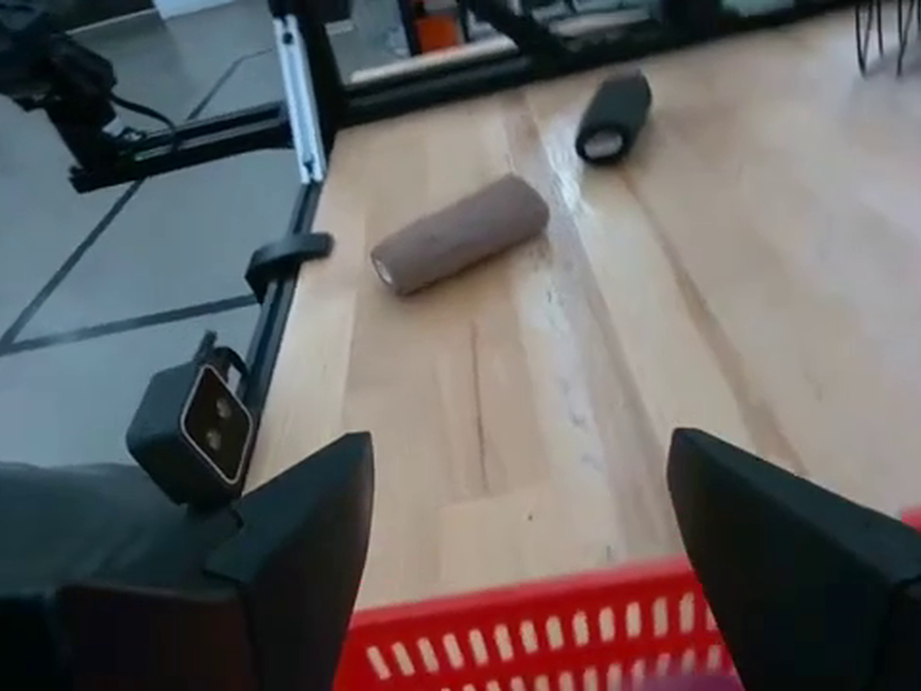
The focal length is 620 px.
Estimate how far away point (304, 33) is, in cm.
55.4
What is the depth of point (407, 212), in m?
0.46
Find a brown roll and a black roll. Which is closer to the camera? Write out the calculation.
Brown roll: pixel (488, 221), depth: about 37.0 cm
Black roll: pixel (616, 112), depth: about 43.7 cm
Compare the depths: 37.0 < 43.7
Closer: brown roll
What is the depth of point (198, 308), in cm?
205.3
